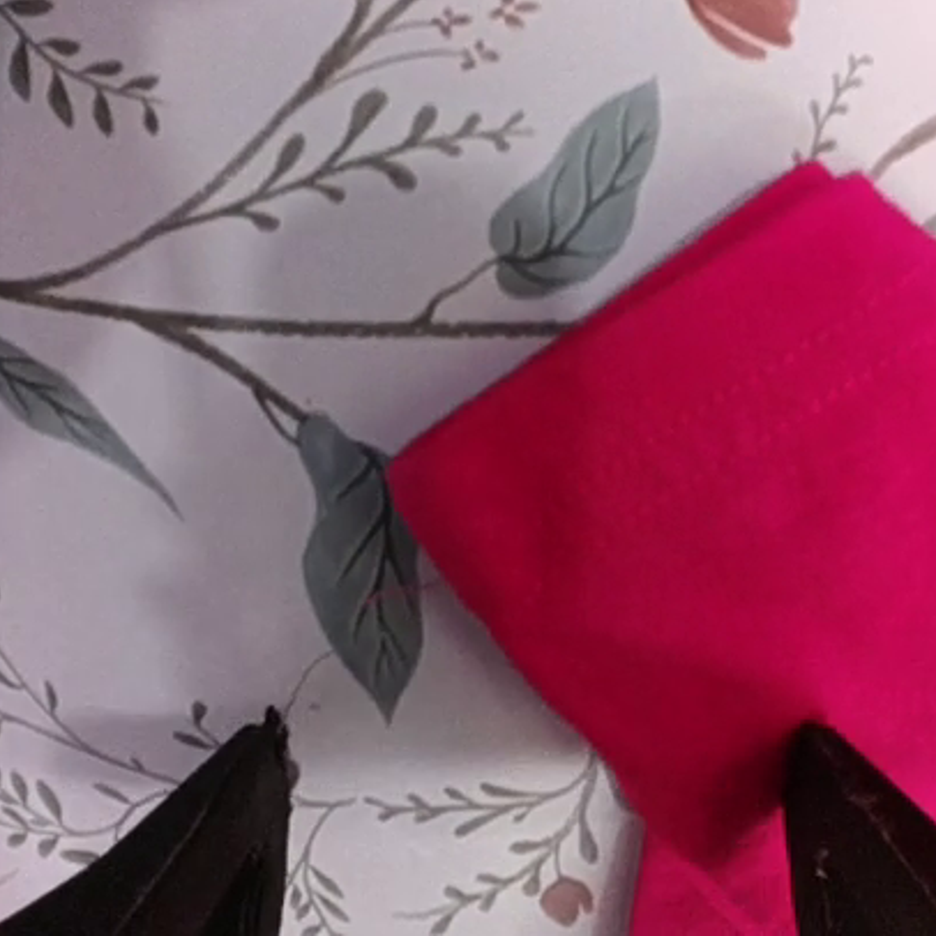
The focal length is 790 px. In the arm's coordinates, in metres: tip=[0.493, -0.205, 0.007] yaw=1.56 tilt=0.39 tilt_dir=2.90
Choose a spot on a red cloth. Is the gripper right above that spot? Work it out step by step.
Red cloth: pixel (897, 492)
Spot straight below the gripper: (534, 751)
Gap right in the picture ~ 0.044 m
Gap up in the picture ~ 0.037 m
Picture right, in the arm's axes = (cos(yaw), sin(yaw)) = (cos(1.56), sin(1.56)) = (0.011, 1.000)
Picture up, in the arm's axes = (-sin(yaw), cos(yaw)) = (-1.000, 0.011)
Move = gap right * picture right + gap up * picture up = 0.044 * (0.011, 1.000) + 0.037 * (-1.000, 0.011) = (-0.037, 0.044) m
New position = tip + move = (0.493, -0.205) + (-0.037, 0.044) = (0.456, -0.161) m
Distance to move = sqrt((-0.037)**2 + 0.044**2) = 0.057 m
Lined up (within 0.02 m)? 0.057 >= 0.02, so no
